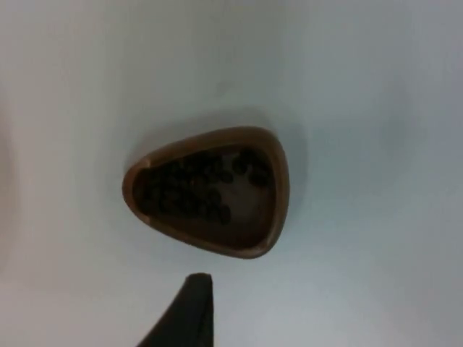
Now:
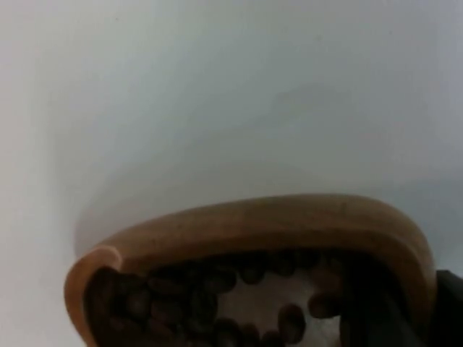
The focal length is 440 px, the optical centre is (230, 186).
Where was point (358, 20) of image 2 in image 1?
[254, 50]
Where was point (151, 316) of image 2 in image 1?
[159, 196]
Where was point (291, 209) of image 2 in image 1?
[225, 133]
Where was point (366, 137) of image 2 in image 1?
[262, 105]
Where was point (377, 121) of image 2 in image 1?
[266, 97]
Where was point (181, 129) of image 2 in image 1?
[174, 103]
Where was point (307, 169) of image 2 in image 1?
[235, 121]
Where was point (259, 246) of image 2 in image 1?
[210, 150]
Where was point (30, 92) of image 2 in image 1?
[99, 86]
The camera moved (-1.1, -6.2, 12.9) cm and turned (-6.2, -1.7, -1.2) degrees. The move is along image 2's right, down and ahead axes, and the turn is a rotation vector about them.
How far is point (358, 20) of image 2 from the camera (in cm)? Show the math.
Match in image 1: (254, 50)
Lens distortion: small
Corrected for the turn = (254, 50) rotated by (6.2, 1.7, 1.2) degrees = (272, -4)
Shift in x = 272 - 358 = -86 px
Pixels from centre = 272 - 230 = 42 px
Depth = (focal length * move right - pixels from centre * move ahead) / shift = (440 * (-1.1) - 42 * 12.9) / (-86) = (-484 - 541.8) / (-86) = -1025.8 / (-86) = 11.9 cm
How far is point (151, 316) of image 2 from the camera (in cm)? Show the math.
Match in image 1: (159, 196)
Lens distortion: small
Corrected for the turn = (159, 196) rotated by (6.2, 1.7, 1.2) degrees = (172, 147)
Shift in y = 147 - 316 = -169 px
Pixels from centre = 147 - 186 = -39 px
Depth = (focal length * move down - pixels from centre * move ahead) / shift = (440 * (-6.2) - (-39) * 12.9) / (-169) = (-2728 - (-503.1)) / (-169) = -2224.9 / (-169) = 13.2 cm
